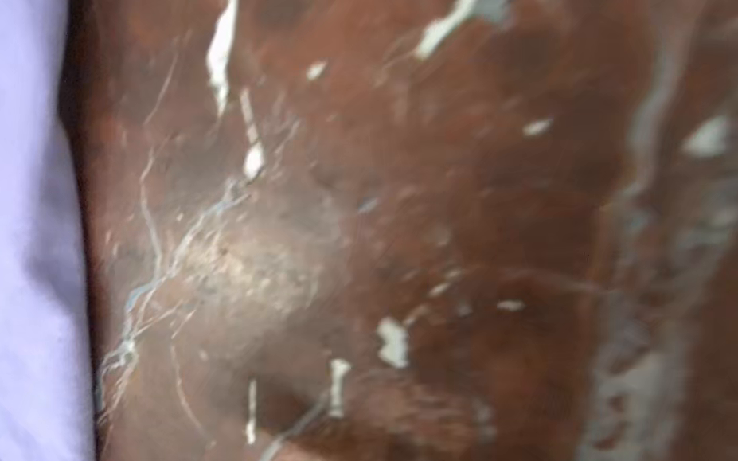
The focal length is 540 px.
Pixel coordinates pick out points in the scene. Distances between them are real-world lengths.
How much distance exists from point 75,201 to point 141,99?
2.7 cm

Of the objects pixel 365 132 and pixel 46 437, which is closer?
pixel 365 132

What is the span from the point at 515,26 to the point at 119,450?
0.123 meters

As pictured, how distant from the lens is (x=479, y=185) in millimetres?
93

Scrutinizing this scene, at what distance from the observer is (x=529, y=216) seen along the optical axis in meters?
0.093

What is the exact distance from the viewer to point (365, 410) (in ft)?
0.354

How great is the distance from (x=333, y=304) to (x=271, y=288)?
0.042 ft

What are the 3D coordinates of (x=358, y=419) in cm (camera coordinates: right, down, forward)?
(-0.3, 3.5, 10.9)

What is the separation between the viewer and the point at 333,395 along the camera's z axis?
0.109 meters

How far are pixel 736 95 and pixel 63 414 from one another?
13.7cm

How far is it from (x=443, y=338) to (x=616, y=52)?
4.7cm

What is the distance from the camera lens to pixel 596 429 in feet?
0.326

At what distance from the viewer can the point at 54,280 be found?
4.26 inches

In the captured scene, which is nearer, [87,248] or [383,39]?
[383,39]

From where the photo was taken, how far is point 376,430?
10.8 cm

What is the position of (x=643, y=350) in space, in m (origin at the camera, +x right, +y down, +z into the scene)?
(0.039, 0.018, 0.095)

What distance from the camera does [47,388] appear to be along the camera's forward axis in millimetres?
115

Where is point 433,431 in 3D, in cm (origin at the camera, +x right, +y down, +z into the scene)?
(1.1, 3.5, 10.6)

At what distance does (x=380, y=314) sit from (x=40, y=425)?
0.091 m

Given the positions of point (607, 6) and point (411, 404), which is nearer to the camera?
point (607, 6)

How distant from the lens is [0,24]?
94 millimetres
